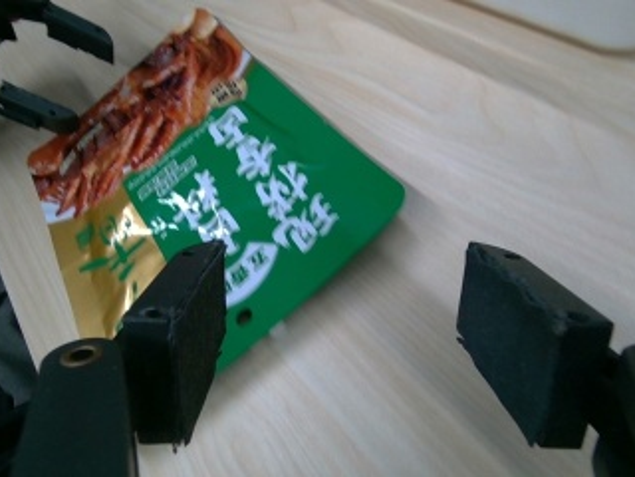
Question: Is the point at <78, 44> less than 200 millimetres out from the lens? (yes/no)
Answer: no

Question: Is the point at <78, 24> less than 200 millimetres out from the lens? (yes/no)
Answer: no

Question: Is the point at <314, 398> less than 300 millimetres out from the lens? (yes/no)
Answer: yes

